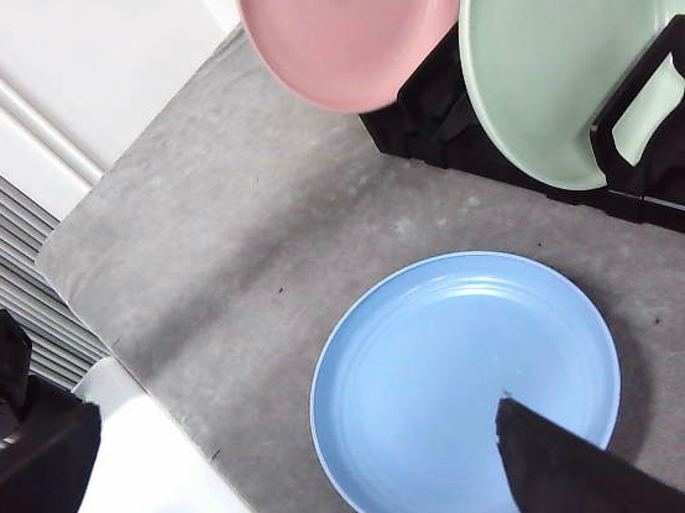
The pink plate @ (345, 41) sits 17.5 inches from the gripper's fingertips.
Projected onto the approach axis, the distance from the fingertips to the green plate @ (549, 77) comes to 11.4 inches.
The hand-frame displacement from the fingertips to the rack @ (413, 127) is 4.0 inches to the right, 0.9 inches up and 16.0 inches forward.
Before approaching the green plate @ (549, 77), the arm must first move 6.5 inches to the right and 2.6 inches up.
For alignment with the blue plate @ (463, 391), the direction of travel is right.
